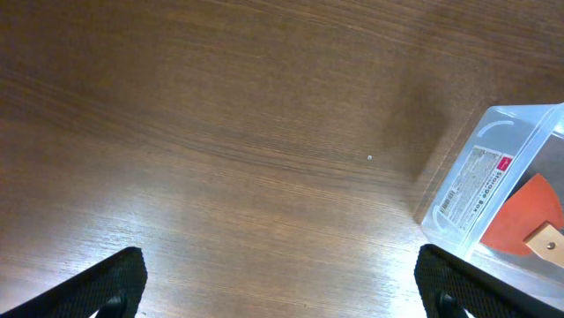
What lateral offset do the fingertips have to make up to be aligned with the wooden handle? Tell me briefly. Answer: Probably 30.1 cm to the right.
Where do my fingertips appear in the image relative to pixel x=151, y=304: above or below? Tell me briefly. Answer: In the image, the fingertips are above pixel x=151, y=304.
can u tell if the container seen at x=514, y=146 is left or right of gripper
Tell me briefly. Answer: The answer is right.
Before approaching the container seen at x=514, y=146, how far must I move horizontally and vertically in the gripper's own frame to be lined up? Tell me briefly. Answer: Go 20.2 cm to the right and 2.6 cm down.
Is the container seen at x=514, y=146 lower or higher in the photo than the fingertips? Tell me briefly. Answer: In the photo, the container seen at x=514, y=146 appears higher than the fingertips.
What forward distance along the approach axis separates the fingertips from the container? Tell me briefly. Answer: 15.7 cm in the pointing direction.
